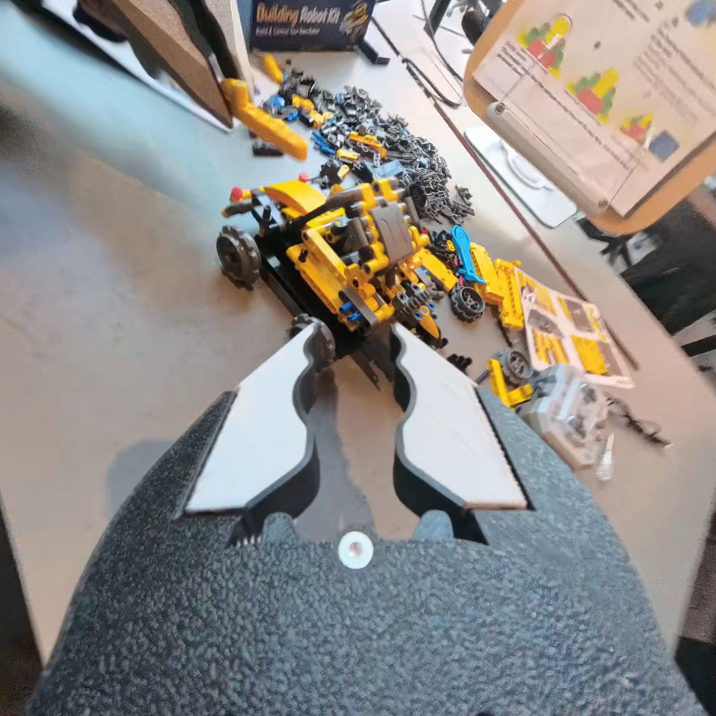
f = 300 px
Relative to the point at (397,382), how far back does the point at (94,326) sit? No need to be exact. Write numbers in words.
six centimetres
Camera distance of the point at (712,323)? No need to be exact. Write numbers in words.
two hundred fifty-eight centimetres
Please report the distance between the lens and the point at (438,446). No need to be exact. Write numbers in words.
eight centimetres
Distance between the point at (58,237) and the point at (438,446) please
No need to be exact. Write numbers in words.
twenty-five centimetres
Which one is closer up, the point at (503,230) or the point at (58,237)?
the point at (58,237)
